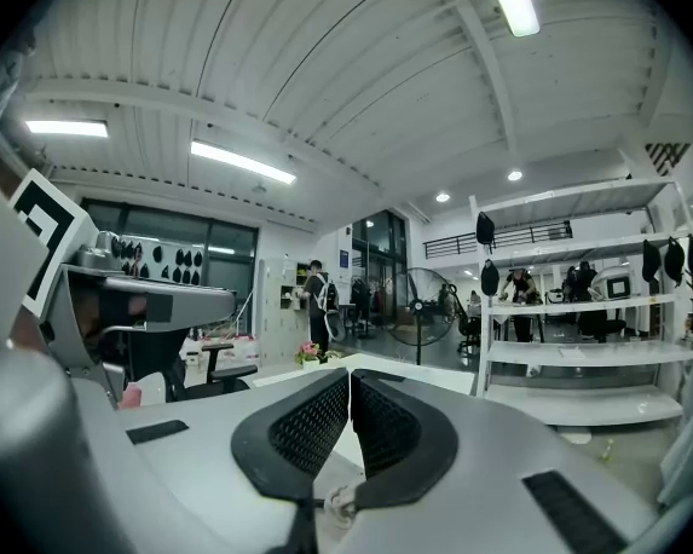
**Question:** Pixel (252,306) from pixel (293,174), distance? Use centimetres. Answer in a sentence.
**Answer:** Measured in 3D, the distance from pixel (252,306) to pixel (293,174) is 247 cm.

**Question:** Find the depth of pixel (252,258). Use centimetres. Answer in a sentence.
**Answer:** The z-distance from the camera to pixel (252,258) is 344 cm.

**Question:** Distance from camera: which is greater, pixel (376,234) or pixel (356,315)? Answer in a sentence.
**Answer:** In terms of distance to the camera, between pixel (376,234) and pixel (356,315) the larger belongs to pixel (376,234).

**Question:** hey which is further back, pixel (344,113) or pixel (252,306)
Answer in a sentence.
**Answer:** Looking at pixel (344,113) and pixel (252,306), the one further back is pixel (252,306).

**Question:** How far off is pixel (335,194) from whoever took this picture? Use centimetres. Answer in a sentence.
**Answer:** The depth of pixel (335,194) is 290 cm.

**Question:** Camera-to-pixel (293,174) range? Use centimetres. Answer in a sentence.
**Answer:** Measured from the camera, pixel (293,174) is 193 cm away.

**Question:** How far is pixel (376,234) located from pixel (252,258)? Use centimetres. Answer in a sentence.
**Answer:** The distance of pixel (376,234) from pixel (252,258) is about 412 cm.

